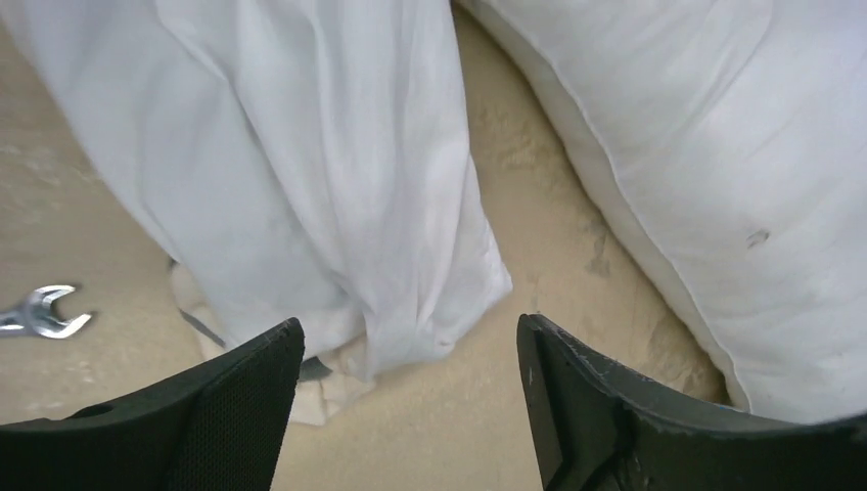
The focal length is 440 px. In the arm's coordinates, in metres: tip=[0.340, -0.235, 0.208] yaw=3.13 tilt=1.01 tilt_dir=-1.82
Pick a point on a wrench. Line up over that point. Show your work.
Wrench: at (41, 312)
Where the gripper would land: (363, 315)
Error right in the picture ~ -0.176 m
Error up in the picture ~ 0.000 m
Picture right, in the arm's axes = (cos(yaw), sin(yaw)) = (cos(3.13), sin(3.13)) = (-1.000, 0.012)
Picture up, in the arm's axes = (-sin(yaw), cos(yaw)) = (-0.012, -1.000)
Move = error right * picture right + error up * picture up = -0.176 * (-1.000, 0.012) + 0.000 * (-0.012, -1.000) = (0.176, -0.002) m
Target = tip + move = (0.340, -0.235) + (0.176, -0.002) = (0.516, -0.237) m
Distance to move = sqrt(0.176**2 + (-0.002)**2) = 0.176 m
Lined up before moving (within 0.02 m)? 0.176 >= 0.02, so no
